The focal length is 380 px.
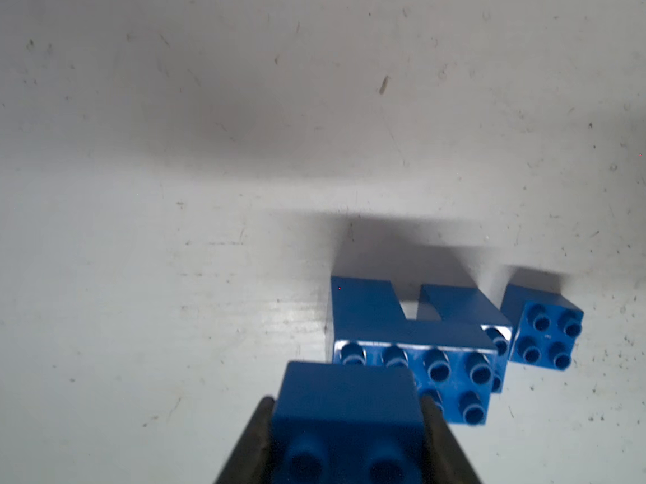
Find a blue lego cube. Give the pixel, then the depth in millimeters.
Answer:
(347, 396), 87 millimeters

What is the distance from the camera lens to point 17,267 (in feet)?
0.63

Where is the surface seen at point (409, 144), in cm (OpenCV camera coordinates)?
(4.2, -4.5, 17.7)

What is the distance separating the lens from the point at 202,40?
6.49 inches

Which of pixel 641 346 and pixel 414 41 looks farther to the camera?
pixel 641 346

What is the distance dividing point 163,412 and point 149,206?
0.346 ft

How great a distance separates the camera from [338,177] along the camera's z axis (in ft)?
0.60

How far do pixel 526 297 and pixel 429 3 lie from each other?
139mm

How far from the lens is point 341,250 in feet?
0.63

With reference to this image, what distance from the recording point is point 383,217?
18.7 cm

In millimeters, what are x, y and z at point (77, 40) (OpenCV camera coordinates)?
(-109, -85, 165)

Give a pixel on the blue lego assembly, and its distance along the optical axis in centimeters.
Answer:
(414,337), 14.9 centimeters

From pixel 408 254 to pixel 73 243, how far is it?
6.45 inches

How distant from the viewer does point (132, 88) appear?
17.1cm

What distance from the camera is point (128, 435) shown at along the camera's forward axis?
0.22 metres

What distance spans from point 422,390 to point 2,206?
0.20 m

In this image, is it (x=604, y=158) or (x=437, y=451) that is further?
(x=604, y=158)

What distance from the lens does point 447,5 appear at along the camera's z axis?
16.0 cm

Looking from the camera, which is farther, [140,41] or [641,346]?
[641,346]
